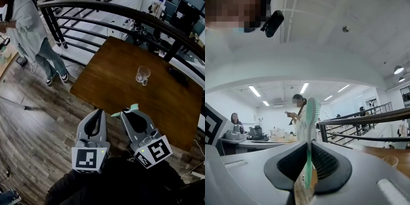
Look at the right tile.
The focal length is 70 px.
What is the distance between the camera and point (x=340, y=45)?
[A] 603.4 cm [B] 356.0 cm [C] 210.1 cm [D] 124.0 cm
C
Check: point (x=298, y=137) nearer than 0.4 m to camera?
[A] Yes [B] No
B
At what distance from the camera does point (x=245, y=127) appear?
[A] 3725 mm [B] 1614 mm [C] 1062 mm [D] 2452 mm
A
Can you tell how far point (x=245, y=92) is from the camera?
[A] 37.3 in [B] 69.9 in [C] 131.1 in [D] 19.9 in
C
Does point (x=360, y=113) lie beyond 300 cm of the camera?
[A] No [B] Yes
A
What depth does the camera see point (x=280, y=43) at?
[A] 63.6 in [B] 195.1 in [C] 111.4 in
A
